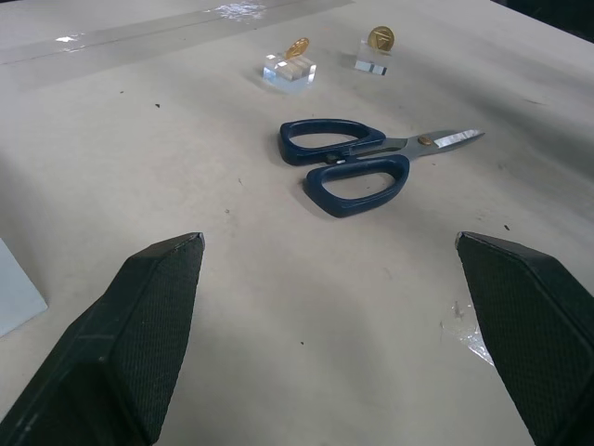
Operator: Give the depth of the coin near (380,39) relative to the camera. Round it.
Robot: approx. 31 cm
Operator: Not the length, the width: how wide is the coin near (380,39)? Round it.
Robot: approx. 2 cm
